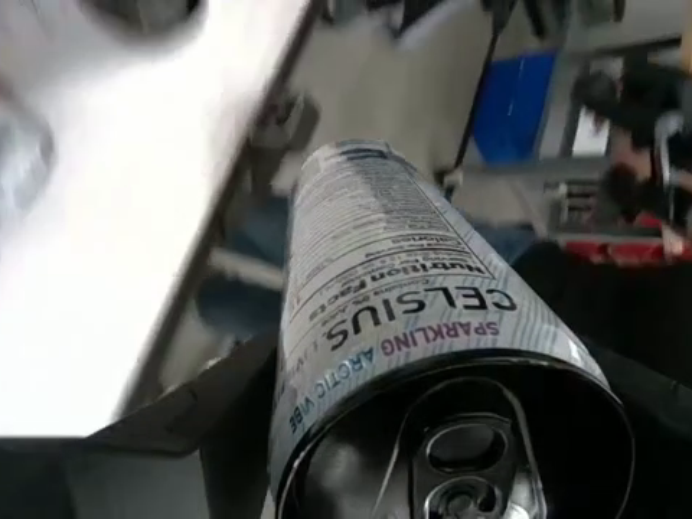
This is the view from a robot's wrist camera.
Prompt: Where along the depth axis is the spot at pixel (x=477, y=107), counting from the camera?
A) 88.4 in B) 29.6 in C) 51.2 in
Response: A

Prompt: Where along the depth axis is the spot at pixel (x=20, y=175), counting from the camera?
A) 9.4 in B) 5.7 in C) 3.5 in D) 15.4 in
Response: A

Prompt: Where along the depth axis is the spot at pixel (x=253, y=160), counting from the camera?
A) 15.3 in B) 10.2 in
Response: A

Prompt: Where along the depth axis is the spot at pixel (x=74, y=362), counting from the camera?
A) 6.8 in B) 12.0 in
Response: B

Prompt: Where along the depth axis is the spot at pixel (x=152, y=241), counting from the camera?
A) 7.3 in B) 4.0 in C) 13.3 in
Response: C

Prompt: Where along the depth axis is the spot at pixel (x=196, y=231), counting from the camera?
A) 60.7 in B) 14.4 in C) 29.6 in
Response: B

